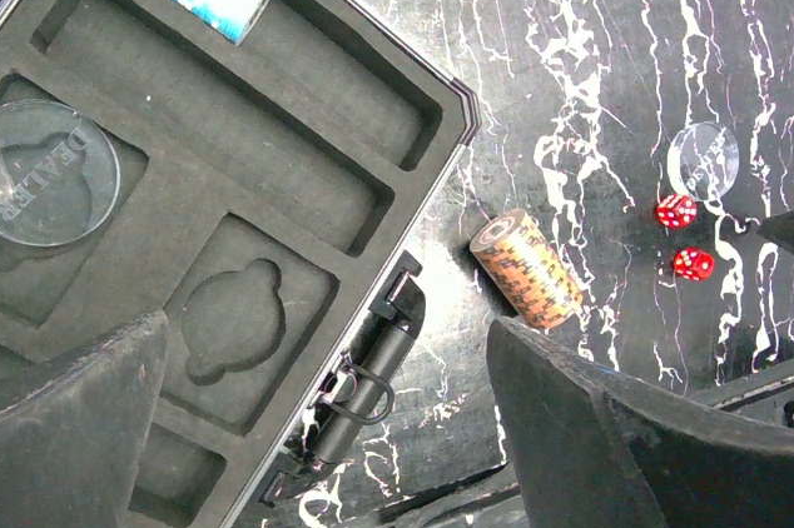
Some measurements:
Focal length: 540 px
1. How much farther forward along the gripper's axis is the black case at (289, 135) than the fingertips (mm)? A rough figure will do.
143
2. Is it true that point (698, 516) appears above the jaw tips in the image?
no
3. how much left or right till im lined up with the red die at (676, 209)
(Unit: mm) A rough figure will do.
right by 243
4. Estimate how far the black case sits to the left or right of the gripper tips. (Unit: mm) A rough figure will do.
left by 20
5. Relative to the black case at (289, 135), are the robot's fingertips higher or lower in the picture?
lower
